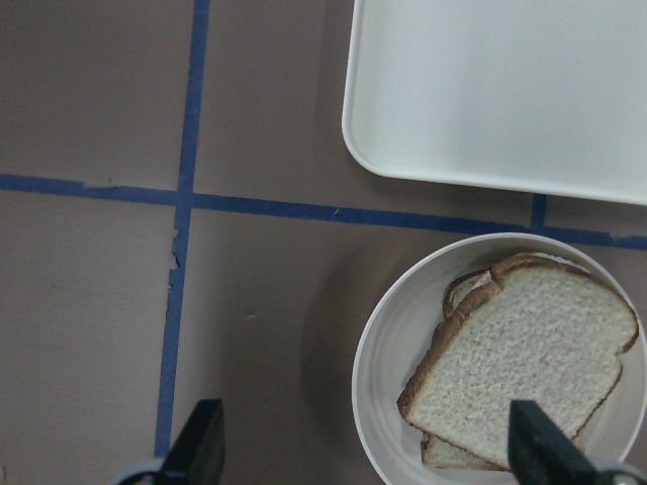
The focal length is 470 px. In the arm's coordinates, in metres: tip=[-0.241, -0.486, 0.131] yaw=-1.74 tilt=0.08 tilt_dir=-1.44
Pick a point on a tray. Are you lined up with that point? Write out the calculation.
Tray: at (516, 95)
Spot straight below the gripper: (330, 319)
Offset right in the picture ≈ 0.116 m
Offset up in the picture ≈ 0.138 m
Picture right, in the arm's axes = (cos(yaw), sin(yaw)) = (cos(-1.74), sin(-1.74)) = (-0.168, -0.986)
Picture up, in the arm's axes = (-sin(yaw), cos(yaw)) = (0.986, -0.168)
Move = offset right × picture right + offset up × picture up = 0.116 × (-0.168, -0.986) + 0.138 × (0.986, -0.168) = (0.117, -0.138) m
New position = tip + move = (-0.241, -0.486) + (0.117, -0.138) = (-0.124, -0.624) m
Length of the move = √(0.117² + (-0.138)²) = 0.181 m
Lined up (within 0.02 m)? 0.181 ≥ 0.02, so no
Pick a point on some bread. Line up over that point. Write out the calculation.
Bread: at (540, 333)
Spot straight below the gripper: (330, 319)
Offset right in the picture ≈ 0.113 m
Offset up in the picture ≈ -0.001 m
Picture right, in the arm's axes = (cos(yaw), sin(yaw)) = (cos(-1.74), sin(-1.74)) = (-0.168, -0.986)
Picture up, in the arm's axes = (-sin(yaw), cos(yaw)) = (0.986, -0.168)
Move = offset right × picture right + offset up × picture up = 0.113 × (-0.168, -0.986) + (-0.001) × (0.986, -0.168) = (-0.020, -0.111) m
New position = tip + move = (-0.241, -0.486) + (-0.020, -0.111) = (-0.261, -0.597) m
Length of the move = √((-0.020)² + (-0.111)²) = 0.113 m
Lined up already (within 0.02 m)? 0.113 ≥ 0.02, so no
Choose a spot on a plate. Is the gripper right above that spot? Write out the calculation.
Plate: at (396, 337)
Spot straight below the gripper: (330, 319)
Offset right in the picture ≈ 0.040 m
Offset up in the picture ≈ -0.010 m
Picture right, in the arm's axes = (cos(yaw), sin(yaw)) = (cos(-1.74), sin(-1.74)) = (-0.168, -0.986)
Picture up, in the arm's axes = (-sin(yaw), cos(yaw)) = (0.986, -0.168)
Move = offset right × picture right + offset up × picture up = 0.040 × (-0.168, -0.986) + (-0.010) × (0.986, -0.168) = (-0.017, -0.038) m
New position = tip + move = (-0.241, -0.486) + (-0.017, -0.038) = (-0.258, -0.524) m
Length of the move = √((-0.017)² + (-0.038)²) = 0.042 m
Lined up (within 0.02 m)? 0.042 ≥ 0.02, so no
